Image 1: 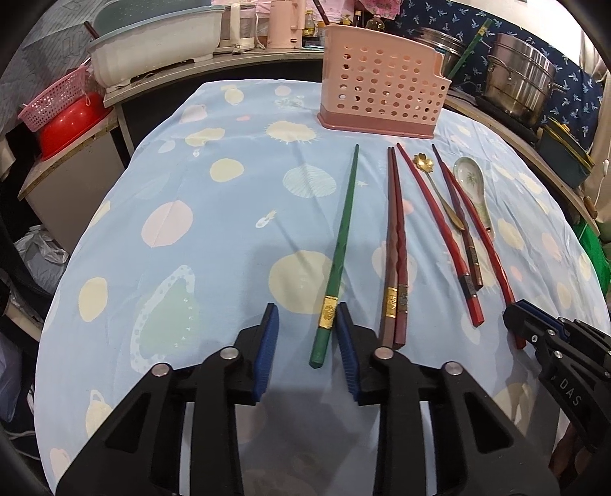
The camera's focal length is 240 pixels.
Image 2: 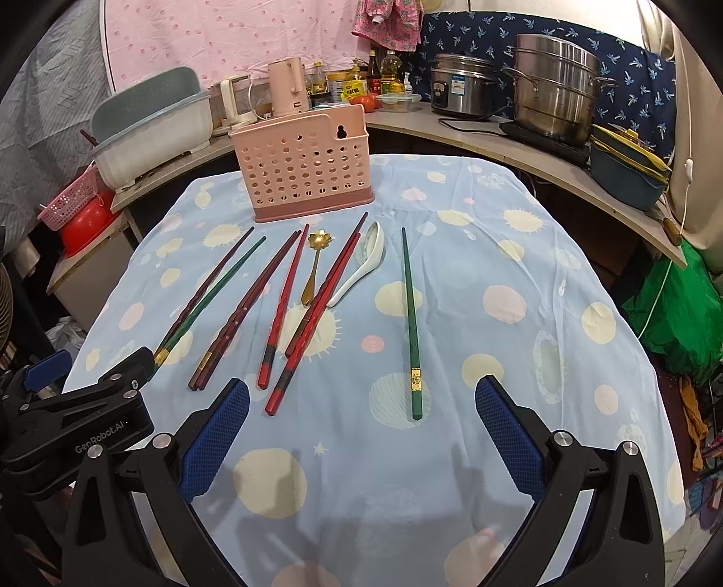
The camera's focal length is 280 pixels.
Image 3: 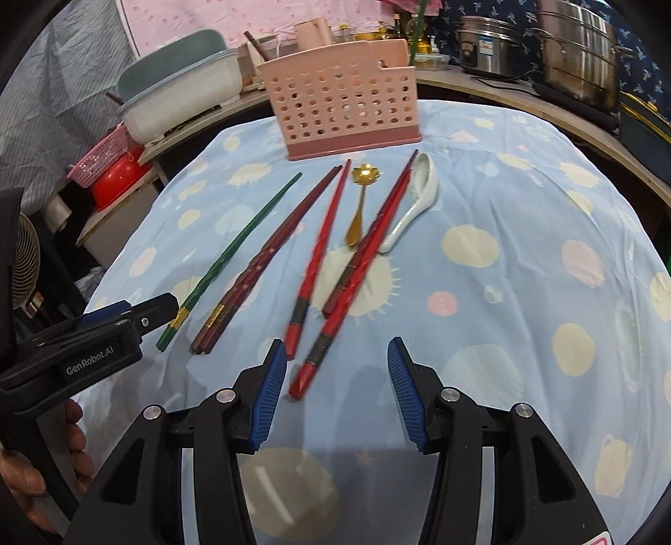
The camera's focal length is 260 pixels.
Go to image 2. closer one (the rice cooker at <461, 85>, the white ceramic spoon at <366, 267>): white ceramic spoon
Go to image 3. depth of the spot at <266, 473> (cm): 10
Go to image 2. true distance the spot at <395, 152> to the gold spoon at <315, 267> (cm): 78
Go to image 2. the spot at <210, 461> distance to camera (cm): 7
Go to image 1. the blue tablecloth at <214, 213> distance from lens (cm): 17
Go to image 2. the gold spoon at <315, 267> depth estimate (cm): 31
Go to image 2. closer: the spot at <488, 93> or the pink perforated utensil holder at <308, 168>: pink perforated utensil holder at <308, 168>
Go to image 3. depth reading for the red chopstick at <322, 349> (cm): 14
